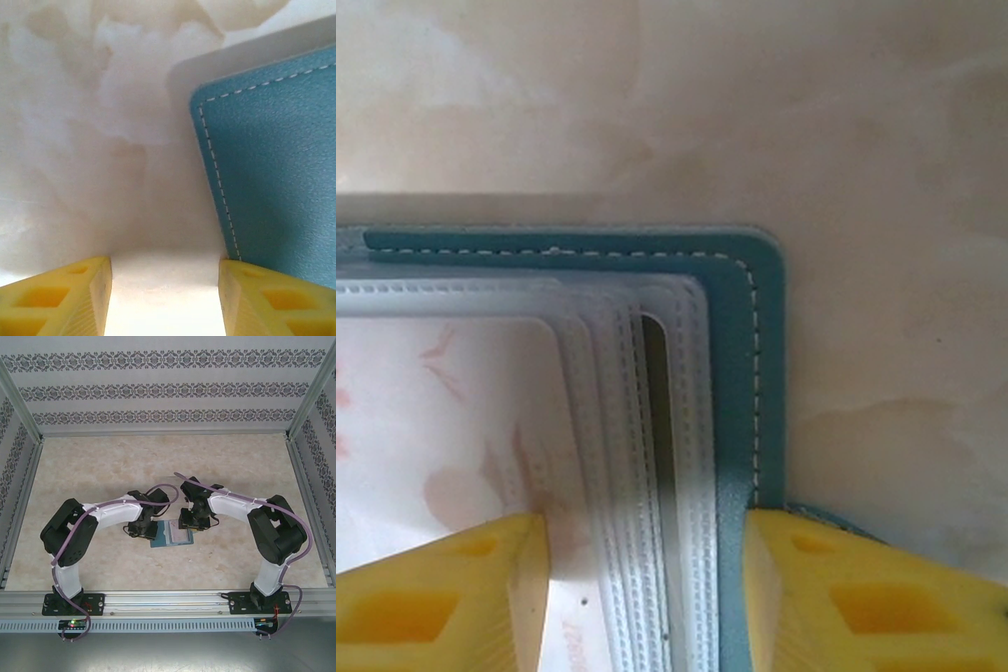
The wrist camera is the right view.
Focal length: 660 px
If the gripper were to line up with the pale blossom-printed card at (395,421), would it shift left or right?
For the pale blossom-printed card at (395,421), it's left.

